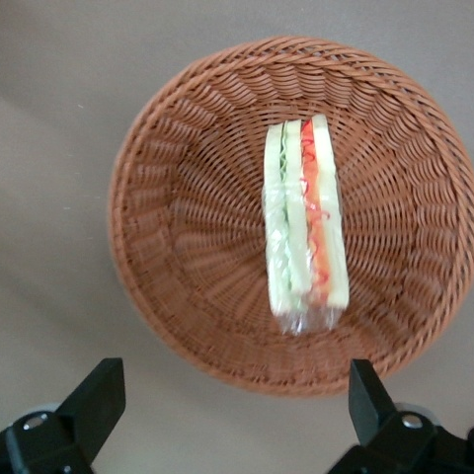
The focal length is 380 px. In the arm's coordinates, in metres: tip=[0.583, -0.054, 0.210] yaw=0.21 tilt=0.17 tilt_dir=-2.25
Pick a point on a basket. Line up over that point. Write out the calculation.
Basket: at (188, 237)
Where the gripper would land: (265, 290)
Gap right in the picture ≈ -0.088 m
Gap up in the picture ≈ 0.002 m
Picture right, in the arm's axes = (cos(yaw), sin(yaw)) = (cos(0.21), sin(0.21)) = (0.978, 0.208)
Picture up, in the arm's axes = (-sin(yaw), cos(yaw)) = (-0.208, 0.978)
Move = gap right * picture right + gap up * picture up = -0.088 * (0.978, 0.208) + 0.002 * (-0.208, 0.978) = (-0.086, -0.016) m
New position = tip + move = (0.583, -0.054) + (-0.086, -0.016) = (0.497, -0.070) m
Distance to move = sqrt((-0.086)^2 + (-0.016)^2) = 0.087 m
Lined up before moving (within 0.02 m)? 0.087 >= 0.02, so no
